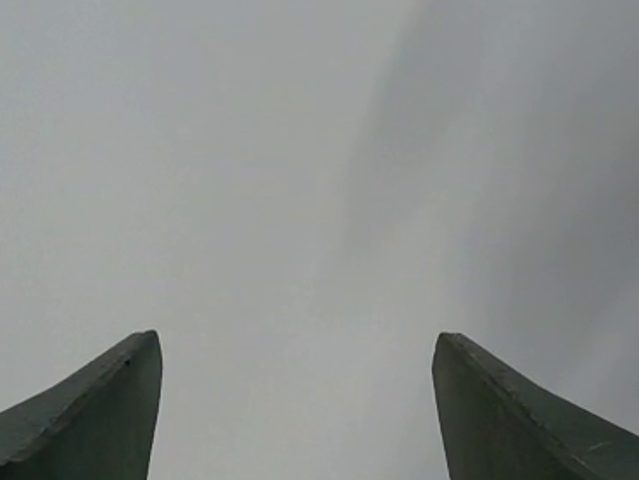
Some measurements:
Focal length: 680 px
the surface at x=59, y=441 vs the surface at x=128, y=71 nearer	surface at x=59, y=441
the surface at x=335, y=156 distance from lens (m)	0.278
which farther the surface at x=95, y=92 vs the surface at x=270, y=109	surface at x=95, y=92
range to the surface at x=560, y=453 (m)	0.085
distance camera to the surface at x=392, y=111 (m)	0.269
